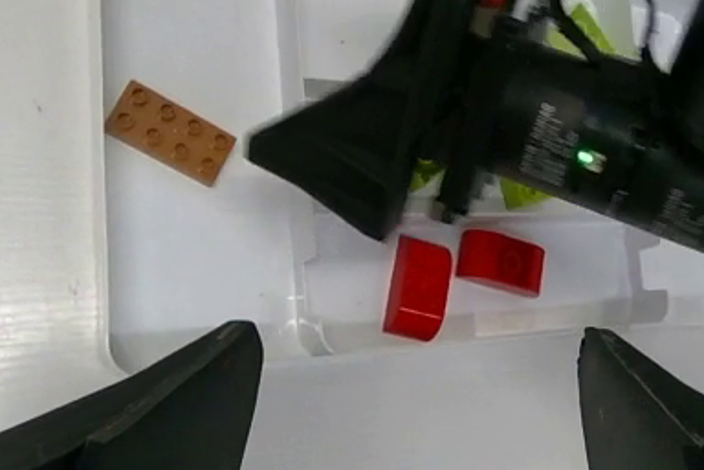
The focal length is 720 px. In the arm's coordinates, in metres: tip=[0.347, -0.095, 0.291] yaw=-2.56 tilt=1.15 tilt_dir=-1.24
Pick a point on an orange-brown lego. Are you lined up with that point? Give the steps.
Orange-brown lego: at (153, 123)
Where the gripper would land, going straight down: (176, 378)
Offset right in the picture ≈ -0.026 m
Offset up in the picture ≈ 0.135 m
Picture right, in the arm's axes = (cos(yaw), sin(yaw)) = (cos(-2.56), sin(-2.56)) = (-0.836, -0.549)
Picture up, in the arm's axes = (-sin(yaw), cos(yaw)) = (0.549, -0.836)
Move = offset right * picture right + offset up * picture up = -0.026 * (-0.836, -0.549) + 0.135 * (0.549, -0.836) = (0.096, -0.099) m
New position = tip + move = (0.347, -0.095) + (0.096, -0.099) = (0.443, -0.194) m
Distance to move = sqrt(0.096^2 + (-0.099)^2) = 0.138 m
Lined up (within 0.02 m)? 0.138 >= 0.02, so no
